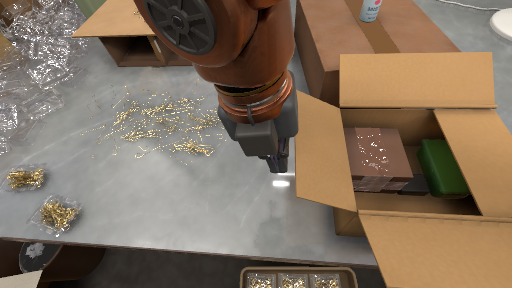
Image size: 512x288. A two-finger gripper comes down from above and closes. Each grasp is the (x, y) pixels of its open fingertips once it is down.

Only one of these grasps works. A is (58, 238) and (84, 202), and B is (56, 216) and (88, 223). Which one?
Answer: A

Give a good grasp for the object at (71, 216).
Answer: [[62, 234], [78, 205]]

